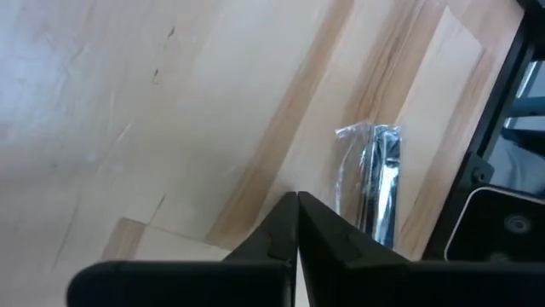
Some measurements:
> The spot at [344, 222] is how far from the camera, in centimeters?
7.8 cm
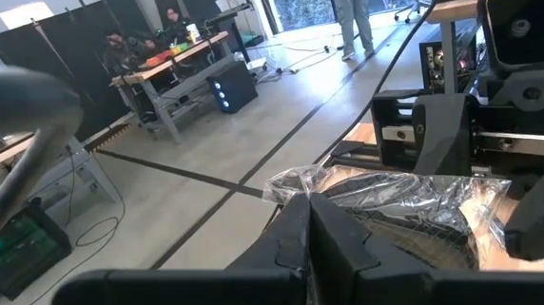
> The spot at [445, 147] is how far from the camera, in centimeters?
13.9 cm
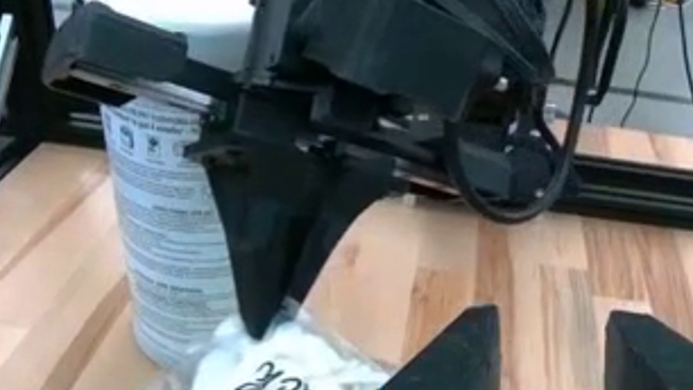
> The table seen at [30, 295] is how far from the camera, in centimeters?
50.2 cm
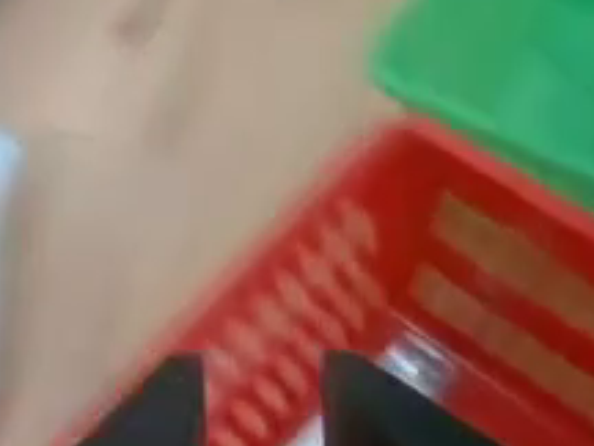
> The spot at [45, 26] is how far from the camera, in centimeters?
28.0 cm
